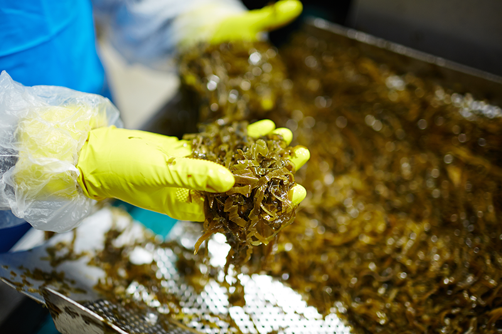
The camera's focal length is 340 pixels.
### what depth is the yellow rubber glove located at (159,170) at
Somewhere near 299 millimeters.

